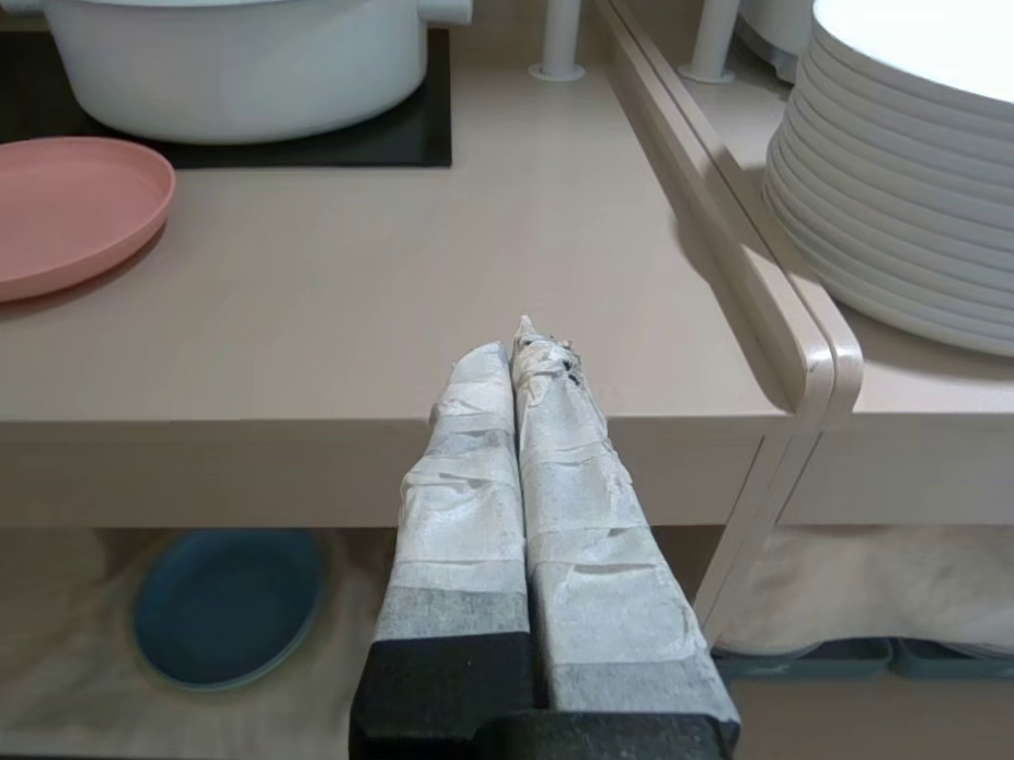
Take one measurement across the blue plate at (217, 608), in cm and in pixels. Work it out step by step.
Physical size ≈ 18.4 cm
Endpoints: (133, 608), (315, 608)
Size in pixels = 315 − 133 = 182 px
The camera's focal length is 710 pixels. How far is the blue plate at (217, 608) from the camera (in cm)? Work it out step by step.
Distance from the camera = focal length × physical size / size in pixels = 710 × 18.4 / 182 = 71.8 cm
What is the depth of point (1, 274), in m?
0.39
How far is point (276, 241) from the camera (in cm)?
41.5
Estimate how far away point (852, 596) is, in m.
0.58
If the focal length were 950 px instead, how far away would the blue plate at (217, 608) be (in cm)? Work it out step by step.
Distance from the camera = focal length × physical size / size in pixels = 950 × 18.4 / 182 = 96.0 cm
